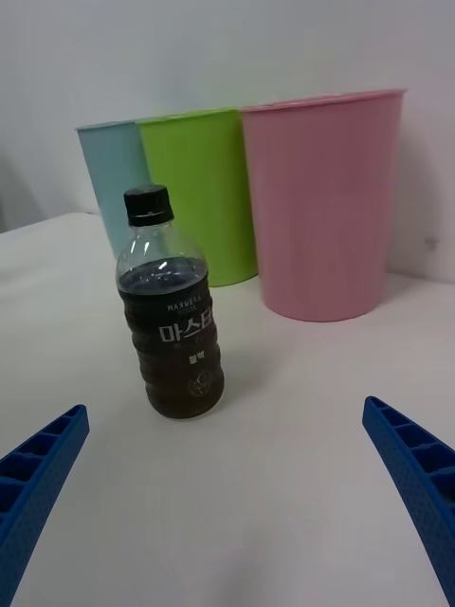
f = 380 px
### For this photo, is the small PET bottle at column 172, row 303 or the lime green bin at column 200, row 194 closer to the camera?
small PET bottle

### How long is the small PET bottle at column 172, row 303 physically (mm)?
185

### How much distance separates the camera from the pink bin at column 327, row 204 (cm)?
36

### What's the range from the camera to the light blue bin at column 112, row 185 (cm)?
59

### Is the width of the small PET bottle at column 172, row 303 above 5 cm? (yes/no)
yes

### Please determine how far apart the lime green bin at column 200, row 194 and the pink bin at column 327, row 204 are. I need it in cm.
18

